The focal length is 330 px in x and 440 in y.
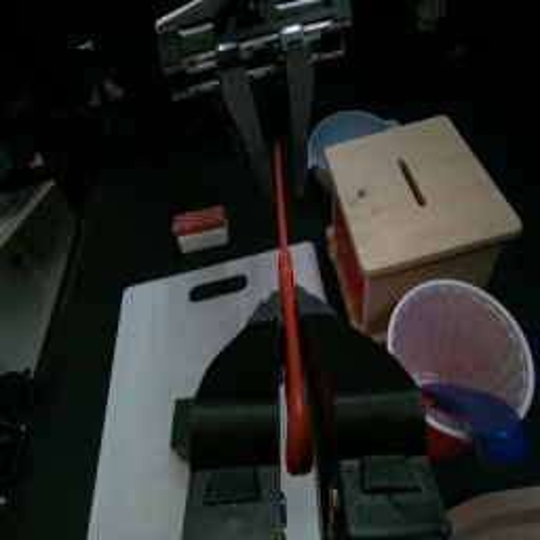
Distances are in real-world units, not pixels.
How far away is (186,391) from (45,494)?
0.160 m

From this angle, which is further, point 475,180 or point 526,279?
point 526,279

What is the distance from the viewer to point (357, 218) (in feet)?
1.048

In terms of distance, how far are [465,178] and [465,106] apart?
33.2 cm

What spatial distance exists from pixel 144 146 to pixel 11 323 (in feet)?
1.787

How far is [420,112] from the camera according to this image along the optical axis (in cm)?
58.9

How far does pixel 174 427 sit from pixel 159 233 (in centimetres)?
25.9

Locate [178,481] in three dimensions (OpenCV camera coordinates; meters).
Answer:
(-0.095, 0.160, 0.331)

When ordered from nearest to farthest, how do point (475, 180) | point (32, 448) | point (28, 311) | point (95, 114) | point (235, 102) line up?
point (235, 102), point (475, 180), point (32, 448), point (95, 114), point (28, 311)

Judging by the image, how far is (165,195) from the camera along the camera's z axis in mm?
563

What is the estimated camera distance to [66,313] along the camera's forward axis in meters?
0.462

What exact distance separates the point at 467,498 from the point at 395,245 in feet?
0.597

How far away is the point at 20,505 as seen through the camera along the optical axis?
34.0 cm

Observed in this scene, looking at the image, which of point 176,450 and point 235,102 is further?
point 176,450

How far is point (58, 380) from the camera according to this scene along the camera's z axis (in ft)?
1.341

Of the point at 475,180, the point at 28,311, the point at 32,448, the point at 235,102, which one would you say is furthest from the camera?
the point at 28,311

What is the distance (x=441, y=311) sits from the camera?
0.928 feet

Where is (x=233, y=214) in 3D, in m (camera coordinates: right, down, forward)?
(-0.061, -0.066, 0.517)

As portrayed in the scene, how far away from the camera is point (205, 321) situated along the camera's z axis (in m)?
0.424

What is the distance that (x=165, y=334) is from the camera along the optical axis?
1.384 feet

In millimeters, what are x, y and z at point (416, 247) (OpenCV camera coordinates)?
(128, -15, 292)

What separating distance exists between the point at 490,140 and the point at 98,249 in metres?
0.642

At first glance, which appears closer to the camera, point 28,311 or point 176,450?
point 176,450
